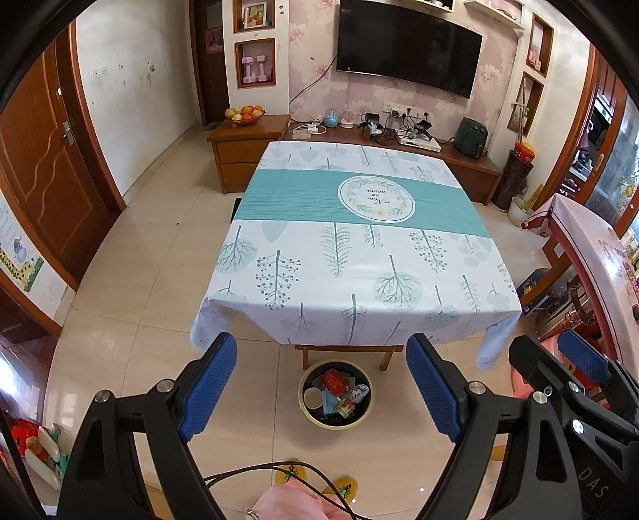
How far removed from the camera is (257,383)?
3.015 feet

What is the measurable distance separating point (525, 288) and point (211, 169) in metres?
2.590

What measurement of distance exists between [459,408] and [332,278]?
385mm

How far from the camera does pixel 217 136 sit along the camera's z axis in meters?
1.300

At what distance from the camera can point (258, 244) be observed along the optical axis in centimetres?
48.8

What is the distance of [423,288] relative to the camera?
43.7cm

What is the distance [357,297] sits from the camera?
1.387 ft

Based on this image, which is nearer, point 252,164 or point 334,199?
point 334,199

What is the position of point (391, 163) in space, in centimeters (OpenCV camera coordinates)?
(24.1, -35.5, 73.2)

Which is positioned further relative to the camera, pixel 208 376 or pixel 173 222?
pixel 173 222

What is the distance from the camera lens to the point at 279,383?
3.038 feet

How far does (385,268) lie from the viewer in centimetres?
46.2

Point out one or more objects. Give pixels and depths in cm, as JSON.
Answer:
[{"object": "table", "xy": [360, 256], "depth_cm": 47.9}, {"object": "bin", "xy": [336, 394], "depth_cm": 74.1}]

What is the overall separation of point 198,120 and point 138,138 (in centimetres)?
130.7

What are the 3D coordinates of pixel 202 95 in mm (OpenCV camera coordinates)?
(-1545, -2334, 2388)

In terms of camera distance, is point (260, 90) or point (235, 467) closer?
point (235, 467)

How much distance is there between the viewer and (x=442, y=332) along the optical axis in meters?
0.467

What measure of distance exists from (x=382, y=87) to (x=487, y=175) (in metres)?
1.090
